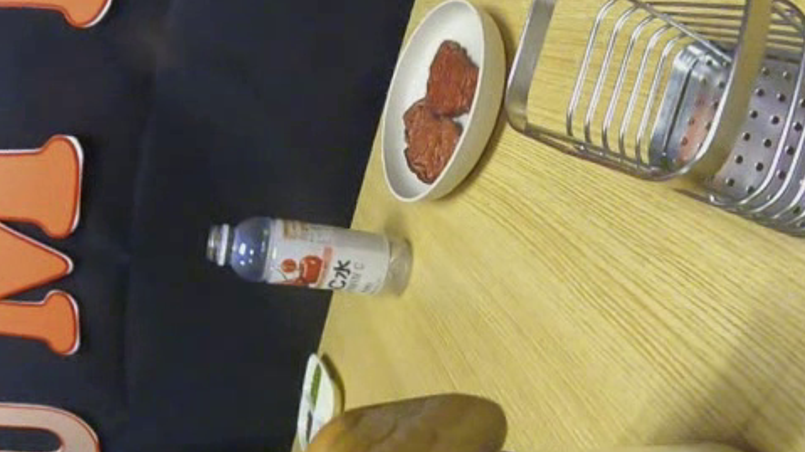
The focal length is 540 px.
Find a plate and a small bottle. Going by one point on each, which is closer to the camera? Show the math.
Plate: pixel (459, 24), depth ≈ 39.4 cm
Small bottle: pixel (273, 251), depth ≈ 45.3 cm
Compare the depths: 39.4 < 45.3
Closer: plate
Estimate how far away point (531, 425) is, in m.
0.302
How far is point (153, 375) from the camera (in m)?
0.807
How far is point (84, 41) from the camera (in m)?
0.518
